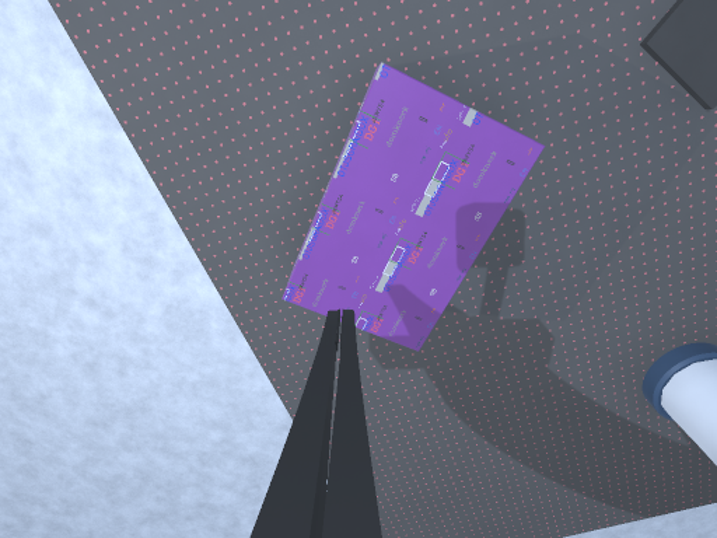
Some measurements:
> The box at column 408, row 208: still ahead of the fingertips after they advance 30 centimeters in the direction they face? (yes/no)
No.
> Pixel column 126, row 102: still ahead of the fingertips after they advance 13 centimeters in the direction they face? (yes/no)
Yes.
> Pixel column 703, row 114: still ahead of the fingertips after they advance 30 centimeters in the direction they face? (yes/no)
No.
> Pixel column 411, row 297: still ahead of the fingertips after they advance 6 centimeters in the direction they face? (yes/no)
Yes.
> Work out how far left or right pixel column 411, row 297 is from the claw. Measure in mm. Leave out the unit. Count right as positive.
47
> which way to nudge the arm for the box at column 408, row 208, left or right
right
